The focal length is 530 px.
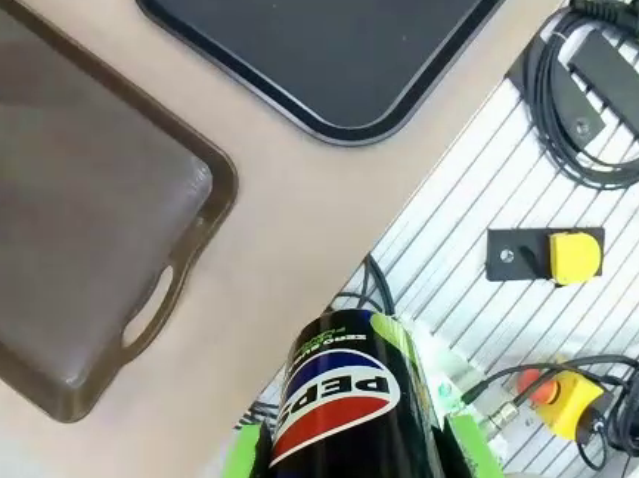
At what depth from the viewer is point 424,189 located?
58.5 cm

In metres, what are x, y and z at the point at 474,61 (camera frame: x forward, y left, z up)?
(0.416, -0.126, 0.151)

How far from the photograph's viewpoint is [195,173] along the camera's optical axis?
1.381 ft

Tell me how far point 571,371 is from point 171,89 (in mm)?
537

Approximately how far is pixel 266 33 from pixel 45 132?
201 mm

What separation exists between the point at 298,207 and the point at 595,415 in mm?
438

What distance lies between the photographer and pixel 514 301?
61.4cm

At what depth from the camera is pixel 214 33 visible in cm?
40.2

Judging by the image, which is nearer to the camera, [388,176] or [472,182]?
[388,176]

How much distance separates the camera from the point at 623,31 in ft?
1.814

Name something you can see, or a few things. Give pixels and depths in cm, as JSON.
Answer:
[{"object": "dark can", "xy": [349, 400], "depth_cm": 12.9}]

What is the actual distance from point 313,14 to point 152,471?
0.440 meters

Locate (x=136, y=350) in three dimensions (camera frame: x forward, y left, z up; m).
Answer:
(0.417, 0.153, -0.089)

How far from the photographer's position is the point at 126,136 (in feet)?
1.353

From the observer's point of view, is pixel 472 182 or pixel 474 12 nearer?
pixel 474 12

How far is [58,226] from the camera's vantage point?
421 mm

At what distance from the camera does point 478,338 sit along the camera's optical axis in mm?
618
